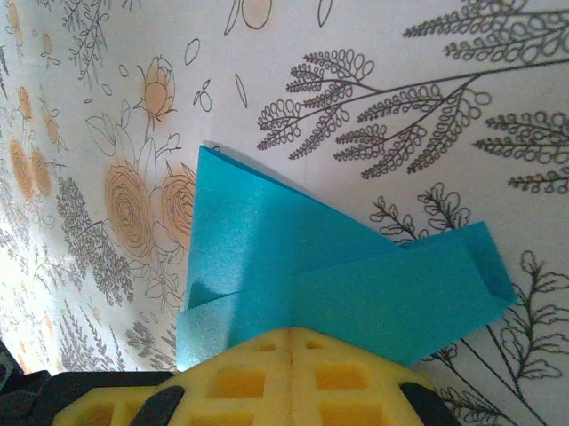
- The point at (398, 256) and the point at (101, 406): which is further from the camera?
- The point at (101, 406) is the more distant one.
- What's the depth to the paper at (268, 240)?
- 3.5 in, roughly.
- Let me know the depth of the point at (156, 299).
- Close to 5.6 in.
